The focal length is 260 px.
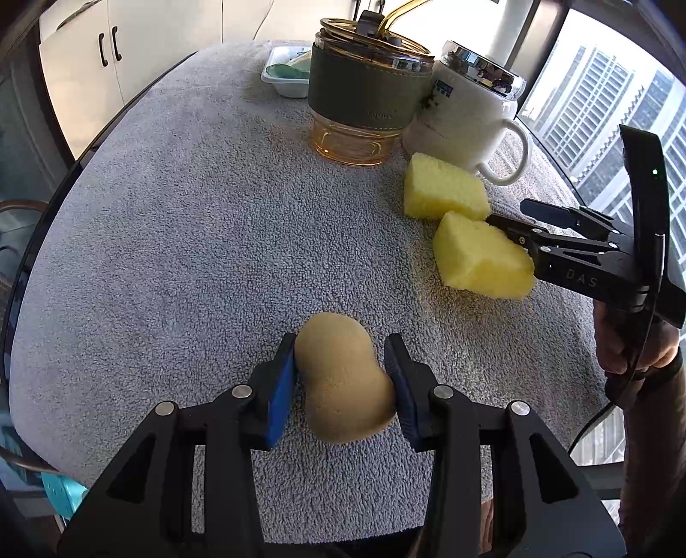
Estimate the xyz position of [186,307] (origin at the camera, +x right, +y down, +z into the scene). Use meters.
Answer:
(-0.084, 0.018, 0.127)

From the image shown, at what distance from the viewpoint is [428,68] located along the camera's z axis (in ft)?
0.433

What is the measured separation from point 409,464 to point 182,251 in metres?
0.177

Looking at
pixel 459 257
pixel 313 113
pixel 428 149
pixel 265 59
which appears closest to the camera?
pixel 459 257

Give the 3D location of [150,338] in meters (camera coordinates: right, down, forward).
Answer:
(-0.104, 0.035, 0.114)

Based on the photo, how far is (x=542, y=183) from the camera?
27.0 centimetres

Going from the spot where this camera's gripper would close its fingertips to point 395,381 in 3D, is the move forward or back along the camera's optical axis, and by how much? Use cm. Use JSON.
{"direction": "back", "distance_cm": 4.2}

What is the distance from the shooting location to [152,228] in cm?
14.6

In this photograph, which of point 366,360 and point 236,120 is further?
point 236,120

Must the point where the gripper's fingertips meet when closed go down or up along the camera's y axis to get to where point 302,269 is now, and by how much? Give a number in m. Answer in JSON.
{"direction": "up", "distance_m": 0.038}

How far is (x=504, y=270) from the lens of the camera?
0.437 ft

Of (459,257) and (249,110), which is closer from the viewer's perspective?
(459,257)

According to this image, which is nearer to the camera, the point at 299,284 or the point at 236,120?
the point at 299,284

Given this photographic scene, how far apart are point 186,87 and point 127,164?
0.605 feet

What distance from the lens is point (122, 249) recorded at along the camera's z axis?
0.442ft

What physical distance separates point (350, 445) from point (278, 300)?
0.276ft

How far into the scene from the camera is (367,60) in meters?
0.119

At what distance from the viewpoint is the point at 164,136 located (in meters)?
0.196

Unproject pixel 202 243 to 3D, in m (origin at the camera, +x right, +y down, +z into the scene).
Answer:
(-0.085, -0.020, 0.147)

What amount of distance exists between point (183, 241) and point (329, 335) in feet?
0.378

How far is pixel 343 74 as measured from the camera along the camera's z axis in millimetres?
130

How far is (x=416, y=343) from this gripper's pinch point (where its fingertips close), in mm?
43

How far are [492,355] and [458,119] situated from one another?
0.173 m

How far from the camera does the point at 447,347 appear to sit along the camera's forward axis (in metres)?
0.140

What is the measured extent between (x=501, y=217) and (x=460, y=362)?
0.109 metres

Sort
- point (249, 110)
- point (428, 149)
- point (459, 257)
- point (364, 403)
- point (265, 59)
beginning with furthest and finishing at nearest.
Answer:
point (265, 59) > point (249, 110) > point (428, 149) > point (459, 257) > point (364, 403)

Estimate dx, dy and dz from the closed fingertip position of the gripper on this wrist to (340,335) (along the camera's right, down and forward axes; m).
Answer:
(0.000, -0.012, -0.035)
